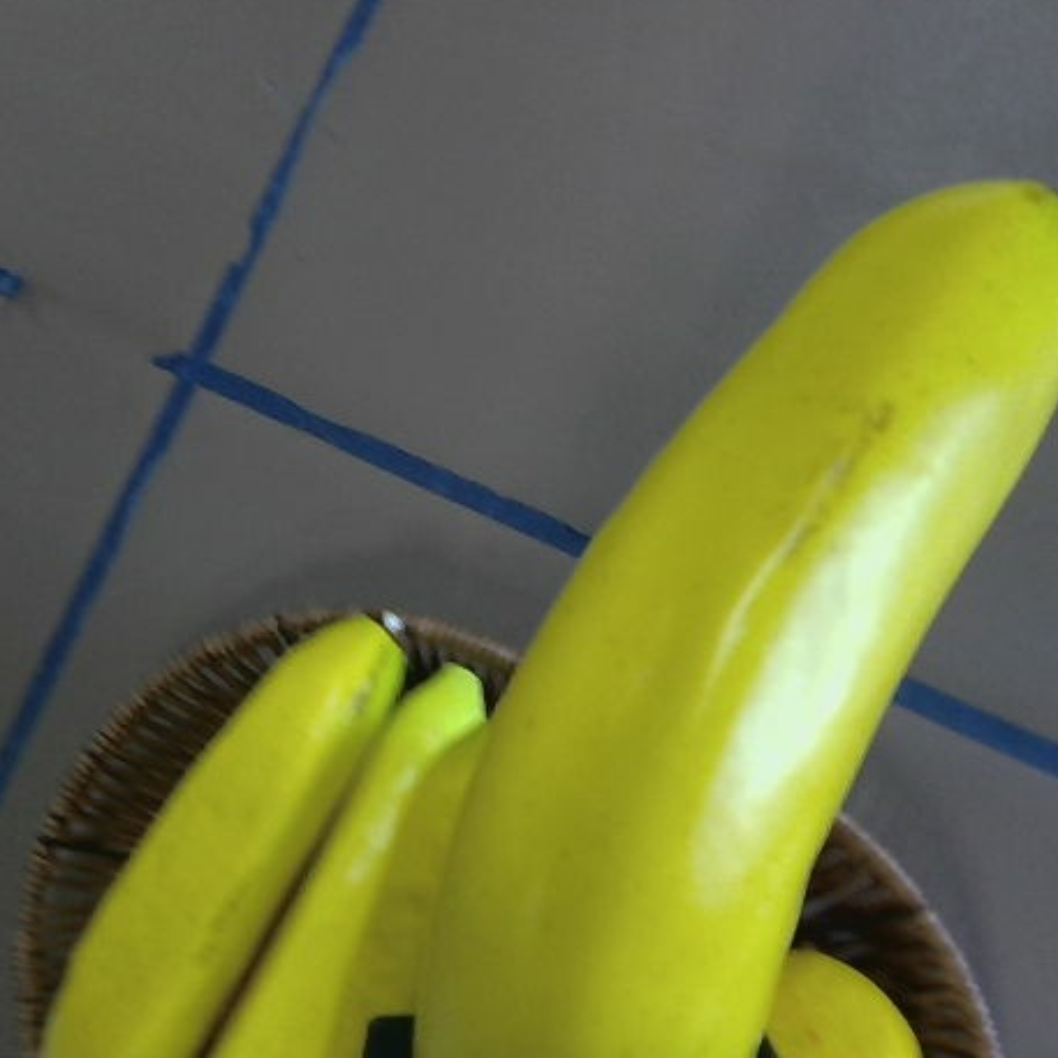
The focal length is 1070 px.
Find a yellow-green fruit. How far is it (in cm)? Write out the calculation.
Location: (707, 677)
Endpoints: (585, 554), (889, 696)
Apparent span = sqrt((889 - 585)^2 + (696 - 554)^2) = 336 px
Actual span: about 4.9 cm
Distance from the camera = focal length * actual span / apparent span = 1070 * 4.9 / 336 = 15.6 cm
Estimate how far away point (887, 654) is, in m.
0.155
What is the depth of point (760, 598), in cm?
14.9
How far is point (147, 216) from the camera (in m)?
0.440
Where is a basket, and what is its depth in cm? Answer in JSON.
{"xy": [867, 917], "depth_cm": 32.0}
